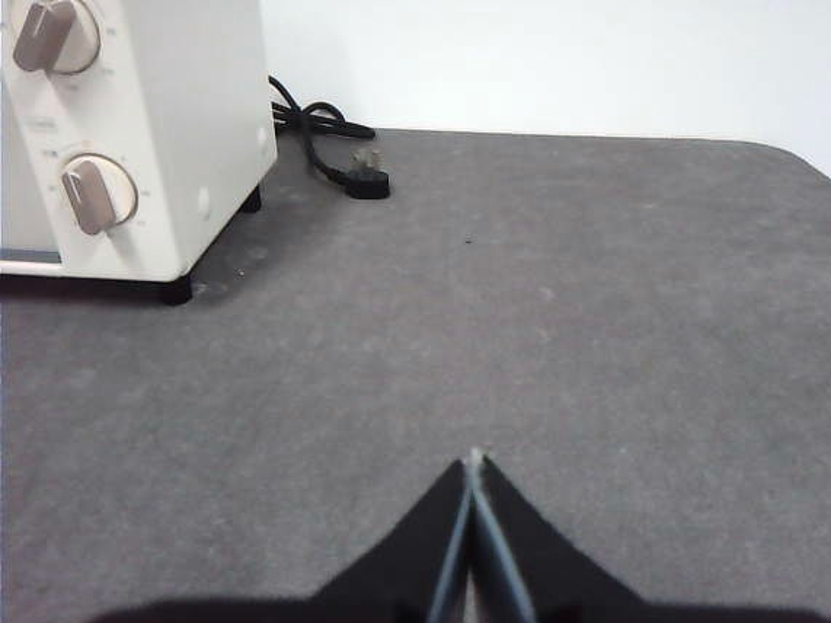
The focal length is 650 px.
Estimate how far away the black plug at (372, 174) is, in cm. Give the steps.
True size ≈ 3.4 cm
Edges: (347, 174), (387, 174)
Size in pixels = 387 - 347 = 40 px
Distance = focal length × true size / size in pixels = 650 × 3.4 / 40 = 55.2 cm
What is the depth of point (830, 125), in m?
0.727
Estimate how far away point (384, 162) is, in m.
0.623
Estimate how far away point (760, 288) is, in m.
0.455
